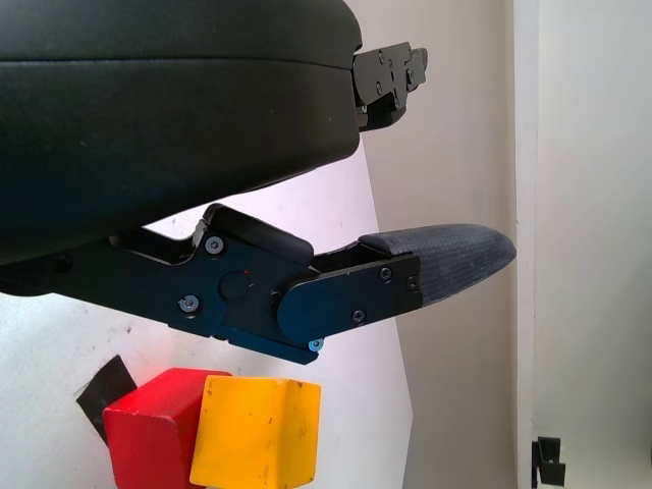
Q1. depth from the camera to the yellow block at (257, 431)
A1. It's roughly 16.7 cm from the lens.

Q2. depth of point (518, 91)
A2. It's roughly 47.9 cm from the lens.

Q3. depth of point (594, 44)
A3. It's roughly 49.2 cm from the lens.

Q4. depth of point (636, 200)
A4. It's roughly 56.0 cm from the lens.

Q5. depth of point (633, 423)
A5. It's roughly 74.1 cm from the lens.

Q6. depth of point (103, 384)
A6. It's roughly 18.5 cm from the lens.

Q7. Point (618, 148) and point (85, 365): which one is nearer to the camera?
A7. Point (85, 365) sits closer.

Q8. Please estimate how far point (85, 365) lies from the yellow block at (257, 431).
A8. 8.4 cm or so.

